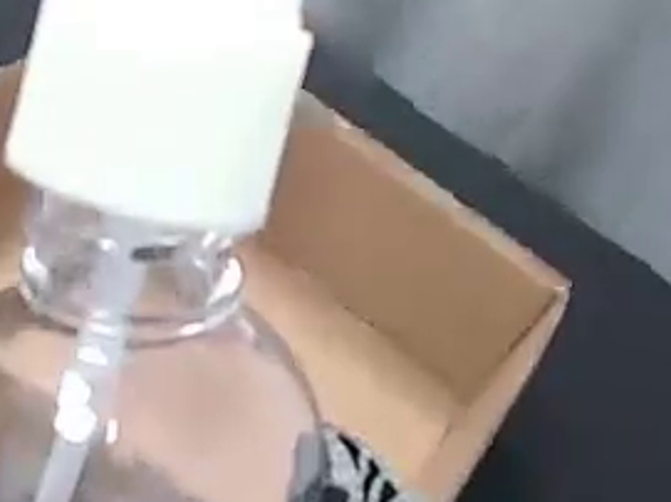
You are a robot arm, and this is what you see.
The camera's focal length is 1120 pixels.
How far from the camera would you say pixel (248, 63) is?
9 cm

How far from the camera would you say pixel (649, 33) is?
62 cm

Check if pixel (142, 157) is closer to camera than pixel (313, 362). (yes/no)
yes

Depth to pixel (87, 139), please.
9 cm

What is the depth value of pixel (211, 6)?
9 cm

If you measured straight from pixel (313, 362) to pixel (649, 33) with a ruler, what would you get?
36 cm

